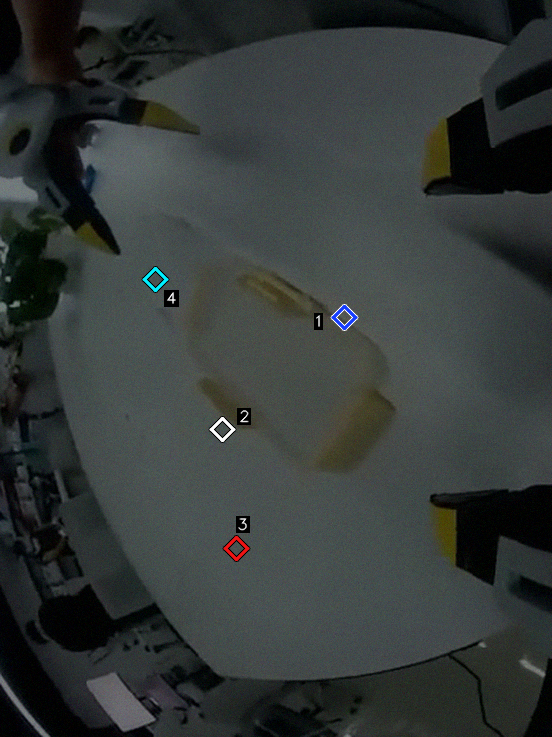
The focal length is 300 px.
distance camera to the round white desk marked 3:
29.8 cm
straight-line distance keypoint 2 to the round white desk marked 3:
14.9 cm
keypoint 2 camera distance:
28.4 cm
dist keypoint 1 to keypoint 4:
27.2 cm
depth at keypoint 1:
19.0 cm
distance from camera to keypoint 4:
35.5 cm
